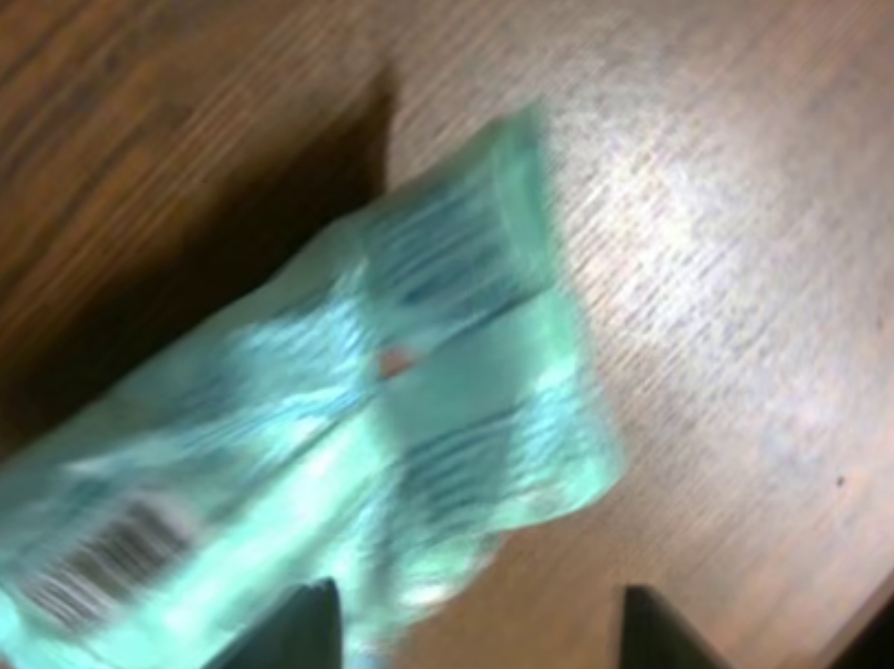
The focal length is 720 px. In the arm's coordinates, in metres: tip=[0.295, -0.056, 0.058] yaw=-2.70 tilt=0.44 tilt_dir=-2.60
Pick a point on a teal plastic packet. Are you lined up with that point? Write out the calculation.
Teal plastic packet: at (364, 425)
Spot straight below the gripper: (366, 485)
Error right in the image ~ 0.001 m
Error up in the image ~ 0.011 m
Image right, in the arm's axes = (cos(yaw), sin(yaw)) = (cos(-2.70), sin(-2.70)) = (-0.904, -0.427)
Image up, in the arm's axes = (-sin(yaw), cos(yaw)) = (0.427, -0.904)
Move = error right * image right + error up * image up = 0.001 * (-0.904, -0.427) + 0.011 * (0.427, -0.904) = (0.004, -0.010) m
Goal = tip + move = (0.295, -0.056) + (0.004, -0.010) = (0.299, -0.066) m
Distance to move = sqrt(0.004**2 + (-0.010)**2) = 0.011 m
Lined up (within 0.02 m)? 0.011 < 0.02, so yes
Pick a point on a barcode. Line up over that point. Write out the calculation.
Barcode: at (95, 577)
Spot straight below the gripper: (366, 485)
Error right in the image ~ -0.044 m
Error up in the image ~ -0.002 m
Image right, in the arm's axes = (cos(yaw), sin(yaw)) = (cos(-2.70), sin(-2.70)) = (-0.904, -0.427)
Image up, in the arm's axes = (-sin(yaw), cos(yaw)) = (0.427, -0.904)
Move = error right * image right + error up * image up = -0.044 * (-0.904, -0.427) + (-0.002) * (0.427, -0.904) = (0.039, 0.021) m
Goal = tip + move = (0.295, -0.056) + (0.039, 0.021) = (0.334, -0.035) m
Distance to move = sqrt(0.039**2 + 0.021**2) = 0.044 m
Already lined up (within 0.02 m)? 0.044 >= 0.02, so no
